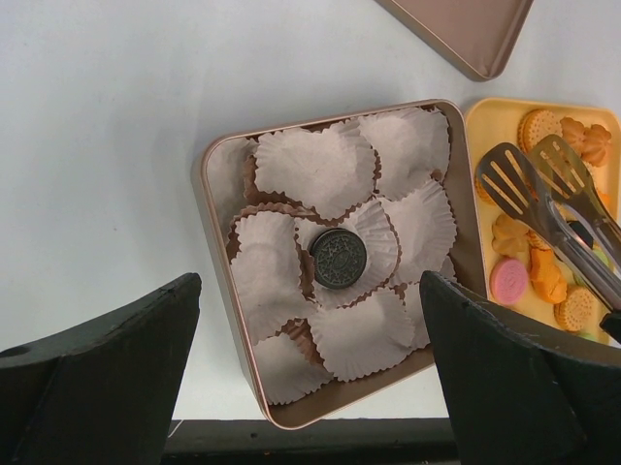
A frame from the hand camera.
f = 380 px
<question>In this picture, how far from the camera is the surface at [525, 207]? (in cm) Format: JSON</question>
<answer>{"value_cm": 30.3}</answer>
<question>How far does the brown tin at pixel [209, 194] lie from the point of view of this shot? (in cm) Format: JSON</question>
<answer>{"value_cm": 20.1}</answer>
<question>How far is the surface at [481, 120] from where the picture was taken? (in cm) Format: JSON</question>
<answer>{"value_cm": 33.7}</answer>
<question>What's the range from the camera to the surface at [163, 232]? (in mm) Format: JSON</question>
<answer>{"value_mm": 247}</answer>
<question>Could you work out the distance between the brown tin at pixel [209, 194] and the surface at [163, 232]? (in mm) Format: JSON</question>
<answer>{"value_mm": 65}</answer>
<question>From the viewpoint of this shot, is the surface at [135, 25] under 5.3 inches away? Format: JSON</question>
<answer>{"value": false}</answer>
